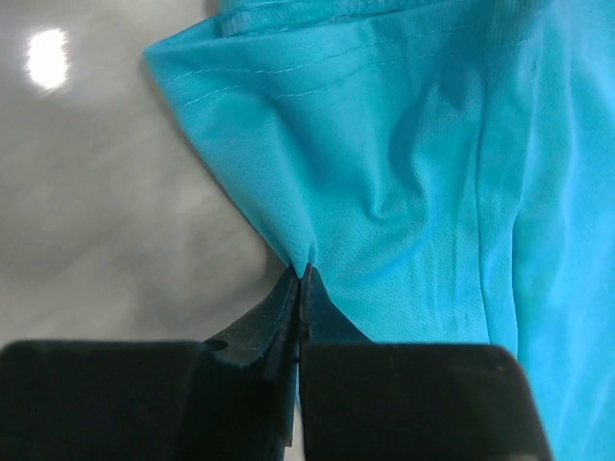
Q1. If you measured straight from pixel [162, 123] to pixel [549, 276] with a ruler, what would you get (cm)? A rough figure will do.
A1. 19 cm

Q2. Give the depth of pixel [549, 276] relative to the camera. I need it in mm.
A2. 188 mm

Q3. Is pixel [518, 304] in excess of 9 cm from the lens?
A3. yes

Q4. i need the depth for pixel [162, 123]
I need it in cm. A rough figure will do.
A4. 12 cm

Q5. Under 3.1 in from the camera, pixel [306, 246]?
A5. no

